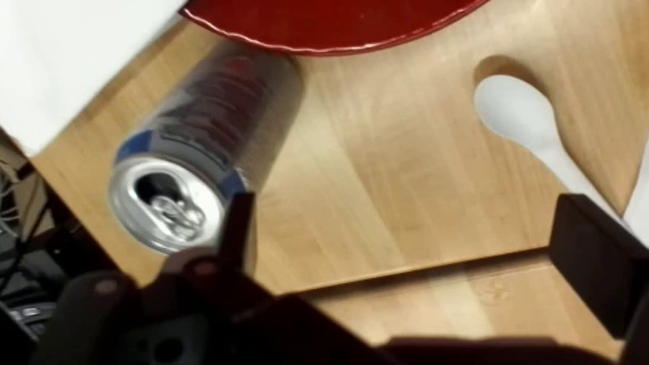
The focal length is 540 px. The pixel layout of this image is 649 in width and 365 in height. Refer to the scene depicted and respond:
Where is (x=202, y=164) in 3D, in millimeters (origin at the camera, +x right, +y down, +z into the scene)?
(-49, -7, 215)

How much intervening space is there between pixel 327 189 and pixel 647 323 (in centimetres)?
27.0

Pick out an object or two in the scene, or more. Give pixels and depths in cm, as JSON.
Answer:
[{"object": "white spoon", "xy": [519, 110], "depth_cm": 29.1}, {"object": "table", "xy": [364, 161], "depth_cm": 33.9}]

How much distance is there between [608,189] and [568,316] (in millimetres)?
107

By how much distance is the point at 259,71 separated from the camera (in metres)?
0.27

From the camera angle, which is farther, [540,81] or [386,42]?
[540,81]

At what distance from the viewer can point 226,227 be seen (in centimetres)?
13.3

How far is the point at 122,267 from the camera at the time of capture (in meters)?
0.46

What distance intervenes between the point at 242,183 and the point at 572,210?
128 mm

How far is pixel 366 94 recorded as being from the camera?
31.1 centimetres

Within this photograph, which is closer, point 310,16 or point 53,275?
point 310,16

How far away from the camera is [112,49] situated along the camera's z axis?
0.929ft

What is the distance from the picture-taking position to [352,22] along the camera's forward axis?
0.860 feet

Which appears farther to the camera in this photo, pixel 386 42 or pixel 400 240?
pixel 400 240

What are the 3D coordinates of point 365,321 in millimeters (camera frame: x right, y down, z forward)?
(32, 108, 429)

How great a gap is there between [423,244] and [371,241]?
0.116 feet

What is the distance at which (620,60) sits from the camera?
0.27 metres

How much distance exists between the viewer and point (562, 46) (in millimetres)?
273
